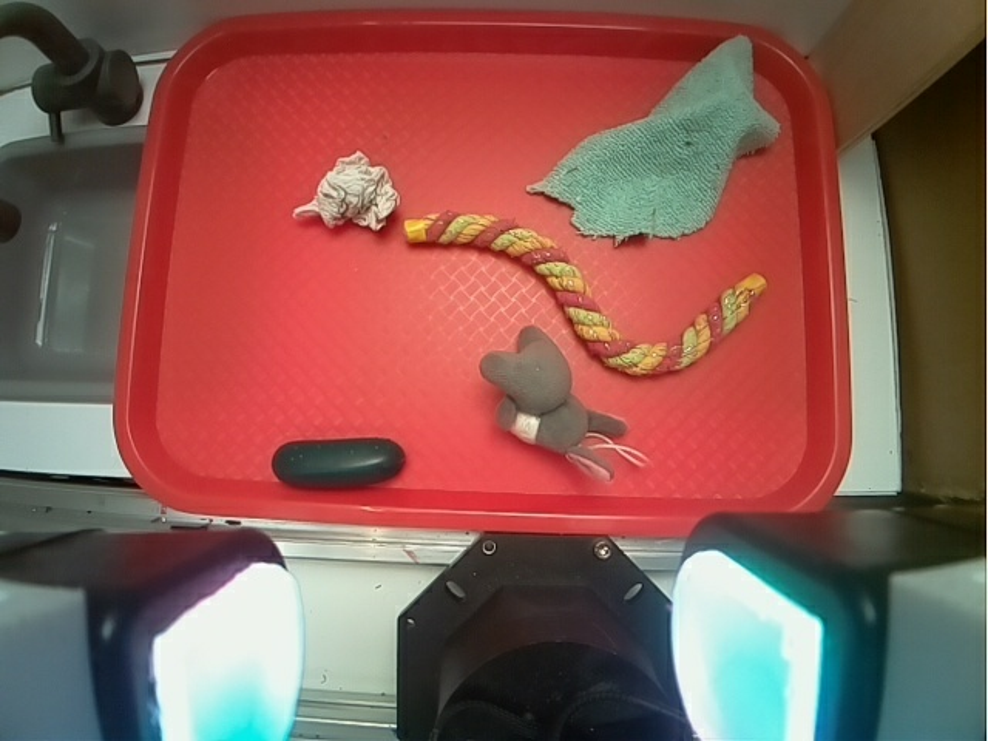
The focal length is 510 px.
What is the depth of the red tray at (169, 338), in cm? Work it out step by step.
Actual size ≈ 38.5 cm
Opposite edges: (131, 255), (842, 286)
Size in the image = √((842 − 131)² + (286 − 255)²) = 712 px
Distance = focal length × actual size ÷ size in the image = 510 × 38.5 ÷ 712 = 27.6 cm
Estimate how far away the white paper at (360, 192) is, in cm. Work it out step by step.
Actual size ≈ 4.3 cm
Opposite edges: (330, 228), (383, 167)
Size in the image = √((383 − 330)² + (228 − 167)²) = 81 px
Distance = focal length × actual size ÷ size in the image = 510 × 4.3 ÷ 81 = 27.1 cm
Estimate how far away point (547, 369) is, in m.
0.236
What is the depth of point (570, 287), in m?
0.264
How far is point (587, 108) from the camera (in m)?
0.283
